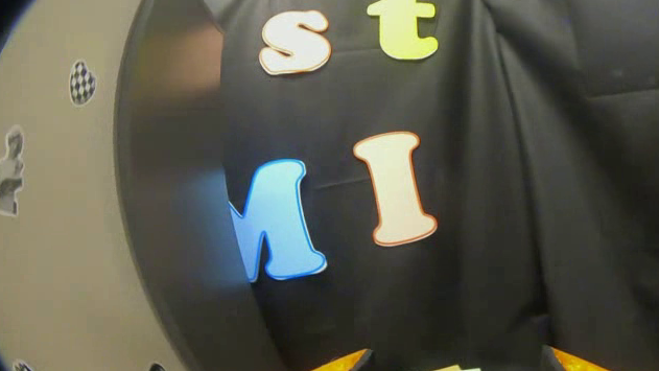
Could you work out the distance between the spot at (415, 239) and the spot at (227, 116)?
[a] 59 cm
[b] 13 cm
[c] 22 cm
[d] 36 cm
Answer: a
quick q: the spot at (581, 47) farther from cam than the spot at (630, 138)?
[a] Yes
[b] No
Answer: a
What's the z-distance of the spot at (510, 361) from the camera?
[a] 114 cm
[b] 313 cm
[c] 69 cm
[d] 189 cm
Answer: c
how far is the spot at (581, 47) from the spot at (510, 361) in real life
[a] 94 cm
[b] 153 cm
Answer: a
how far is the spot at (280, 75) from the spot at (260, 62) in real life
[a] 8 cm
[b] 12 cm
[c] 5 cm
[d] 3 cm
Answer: a
